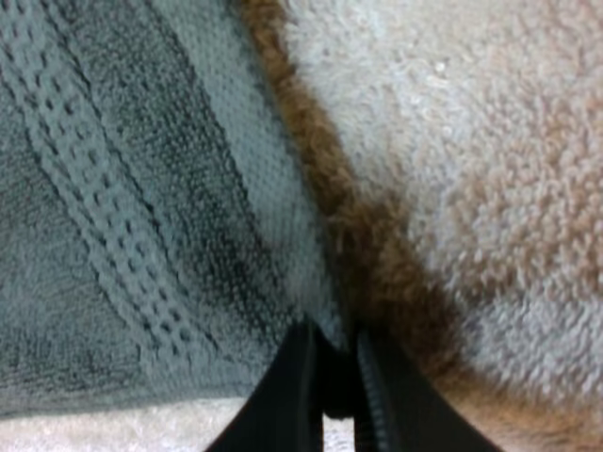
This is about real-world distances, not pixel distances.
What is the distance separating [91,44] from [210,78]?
1.16 inches

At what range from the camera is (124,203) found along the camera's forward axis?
13.5 centimetres

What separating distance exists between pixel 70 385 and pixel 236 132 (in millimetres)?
94

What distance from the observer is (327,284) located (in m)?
0.12

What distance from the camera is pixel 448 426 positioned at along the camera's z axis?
77mm

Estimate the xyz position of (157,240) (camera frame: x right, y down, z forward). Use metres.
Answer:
(-0.035, 0.001, 0.134)

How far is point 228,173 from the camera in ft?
0.40

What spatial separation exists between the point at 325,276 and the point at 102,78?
67mm

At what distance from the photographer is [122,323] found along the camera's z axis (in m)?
0.15

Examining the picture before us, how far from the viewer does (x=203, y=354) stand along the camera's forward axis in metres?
0.14

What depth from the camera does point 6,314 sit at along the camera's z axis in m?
0.16

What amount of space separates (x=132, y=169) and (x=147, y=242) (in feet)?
0.06

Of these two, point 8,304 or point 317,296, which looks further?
point 8,304

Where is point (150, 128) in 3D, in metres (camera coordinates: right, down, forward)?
(-0.035, -0.024, 0.128)

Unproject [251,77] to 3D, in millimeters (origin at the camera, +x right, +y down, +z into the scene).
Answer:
(-12, -32, 117)

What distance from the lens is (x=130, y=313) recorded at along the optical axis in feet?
0.47

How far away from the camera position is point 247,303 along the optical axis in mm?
129

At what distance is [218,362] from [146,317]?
0.02m

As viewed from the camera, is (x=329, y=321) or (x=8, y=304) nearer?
(x=329, y=321)
